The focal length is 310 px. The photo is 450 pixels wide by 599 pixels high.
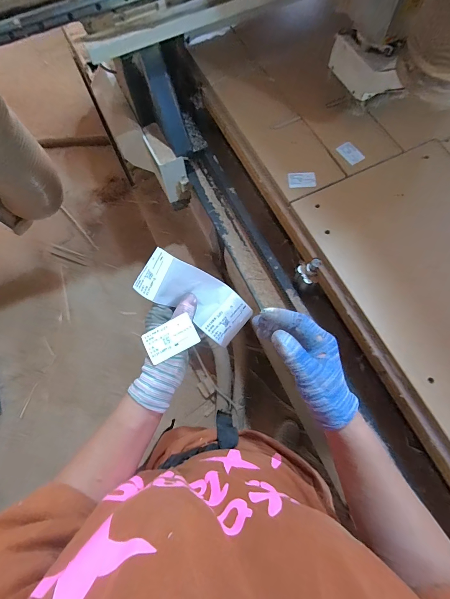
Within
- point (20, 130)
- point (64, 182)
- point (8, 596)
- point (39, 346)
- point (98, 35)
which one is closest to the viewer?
point (8, 596)

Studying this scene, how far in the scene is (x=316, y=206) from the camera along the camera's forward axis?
68.2 centimetres

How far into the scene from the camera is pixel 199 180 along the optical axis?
3.017 ft

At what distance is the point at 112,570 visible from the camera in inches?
7.96

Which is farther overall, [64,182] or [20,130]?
[64,182]

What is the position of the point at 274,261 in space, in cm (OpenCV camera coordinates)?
(12.4, -9.6, 77.4)

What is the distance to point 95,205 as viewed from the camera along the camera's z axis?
165.5cm

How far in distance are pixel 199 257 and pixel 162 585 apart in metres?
1.07

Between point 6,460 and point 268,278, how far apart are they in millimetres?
1352

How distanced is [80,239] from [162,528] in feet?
5.26

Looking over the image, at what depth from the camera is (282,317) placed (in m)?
0.34

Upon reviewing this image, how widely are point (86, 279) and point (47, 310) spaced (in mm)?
230

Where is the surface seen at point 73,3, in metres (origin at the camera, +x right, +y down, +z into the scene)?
(-0.297, -0.581, 0.607)

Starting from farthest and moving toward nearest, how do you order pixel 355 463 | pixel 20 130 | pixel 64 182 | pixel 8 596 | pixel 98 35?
pixel 64 182
pixel 20 130
pixel 98 35
pixel 355 463
pixel 8 596

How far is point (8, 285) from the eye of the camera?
146.7 centimetres

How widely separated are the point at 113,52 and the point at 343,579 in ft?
3.20

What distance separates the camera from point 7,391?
137.2 centimetres

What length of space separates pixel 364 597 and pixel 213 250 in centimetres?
105.0

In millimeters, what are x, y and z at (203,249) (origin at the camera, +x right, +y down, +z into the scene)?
(-83, -195, 1195)

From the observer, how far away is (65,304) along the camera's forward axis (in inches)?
58.84

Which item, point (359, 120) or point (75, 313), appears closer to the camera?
point (359, 120)

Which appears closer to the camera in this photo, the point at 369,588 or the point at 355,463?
the point at 369,588

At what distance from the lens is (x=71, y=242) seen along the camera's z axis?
158.8 cm
